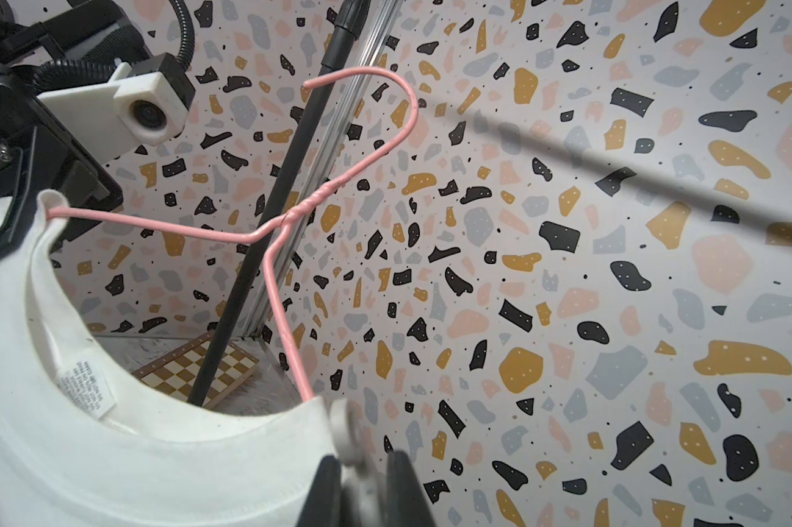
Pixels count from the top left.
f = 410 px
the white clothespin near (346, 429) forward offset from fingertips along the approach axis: 0.6 cm
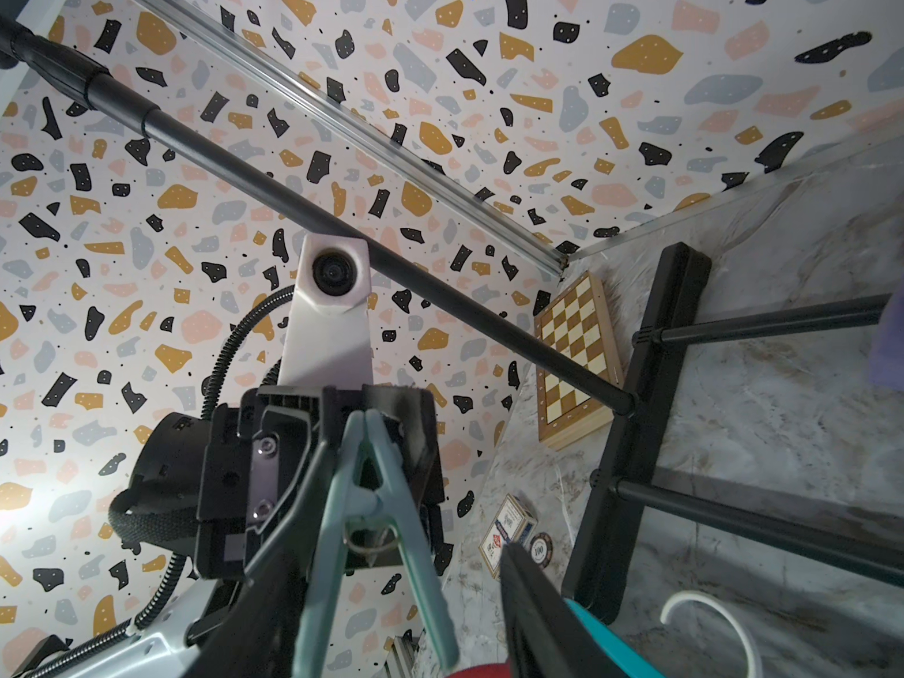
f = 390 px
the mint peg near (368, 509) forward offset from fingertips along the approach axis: 0.5 cm
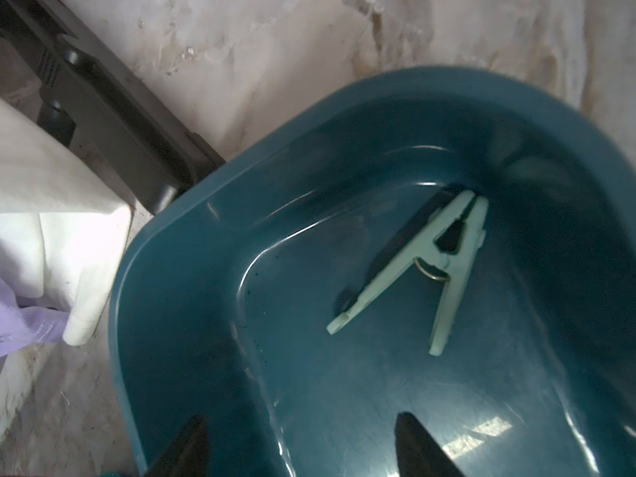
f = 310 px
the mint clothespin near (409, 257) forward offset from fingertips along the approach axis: 4.8 cm
